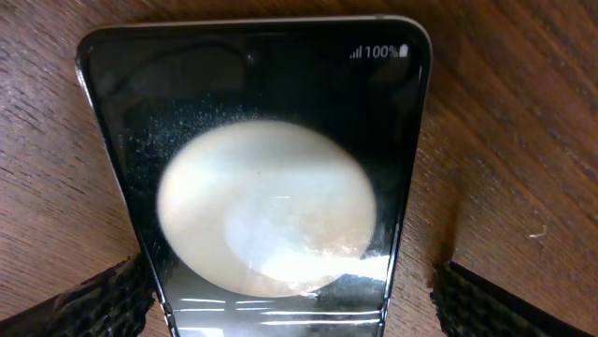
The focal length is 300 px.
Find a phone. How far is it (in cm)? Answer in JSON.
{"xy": [258, 111], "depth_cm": 6.7}
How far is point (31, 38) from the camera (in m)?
0.07
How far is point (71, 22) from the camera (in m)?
0.07
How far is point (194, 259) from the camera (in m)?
0.09
